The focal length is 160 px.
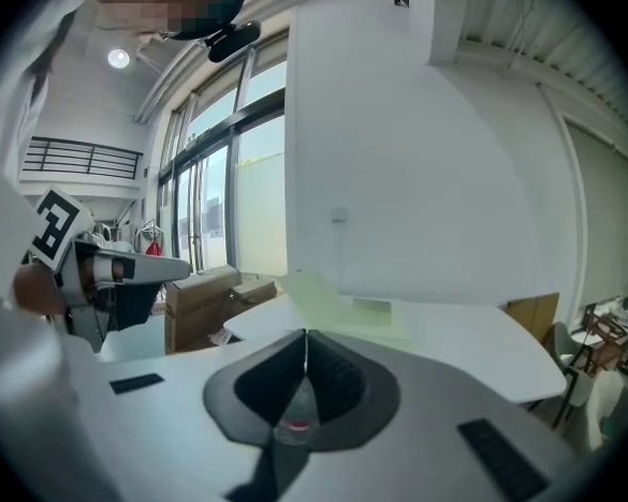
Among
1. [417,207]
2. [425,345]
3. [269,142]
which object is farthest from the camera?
[269,142]

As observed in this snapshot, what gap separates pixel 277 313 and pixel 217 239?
170.8 centimetres

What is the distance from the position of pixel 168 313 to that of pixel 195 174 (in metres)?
2.445

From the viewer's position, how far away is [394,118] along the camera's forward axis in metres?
0.802

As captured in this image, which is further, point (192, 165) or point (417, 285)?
point (192, 165)

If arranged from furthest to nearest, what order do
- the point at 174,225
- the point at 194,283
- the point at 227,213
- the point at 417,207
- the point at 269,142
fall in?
the point at 174,225 → the point at 227,213 → the point at 269,142 → the point at 417,207 → the point at 194,283

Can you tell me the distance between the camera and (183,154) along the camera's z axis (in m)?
2.207

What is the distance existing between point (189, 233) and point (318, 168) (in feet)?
7.728

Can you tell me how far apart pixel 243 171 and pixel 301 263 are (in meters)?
1.459

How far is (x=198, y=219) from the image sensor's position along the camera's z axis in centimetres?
209.2

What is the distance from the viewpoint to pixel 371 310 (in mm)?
713

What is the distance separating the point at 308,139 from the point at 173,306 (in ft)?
4.408

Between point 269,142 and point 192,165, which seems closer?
point 269,142

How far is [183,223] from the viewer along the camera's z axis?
2323mm

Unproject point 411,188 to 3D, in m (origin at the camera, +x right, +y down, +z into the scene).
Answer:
(0.566, -0.360, 0.820)

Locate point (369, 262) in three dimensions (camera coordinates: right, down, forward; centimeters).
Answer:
(33.6, 6.8, 94.5)

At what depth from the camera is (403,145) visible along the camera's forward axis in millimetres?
808

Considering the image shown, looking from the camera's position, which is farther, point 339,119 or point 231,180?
point 231,180

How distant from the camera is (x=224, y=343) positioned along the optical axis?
2.663ft

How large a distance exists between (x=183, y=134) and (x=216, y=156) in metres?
1.781

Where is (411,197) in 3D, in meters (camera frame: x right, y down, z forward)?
(0.562, -0.302, 0.826)

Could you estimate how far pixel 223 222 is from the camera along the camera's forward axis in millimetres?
1851

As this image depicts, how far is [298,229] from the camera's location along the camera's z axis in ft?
3.649
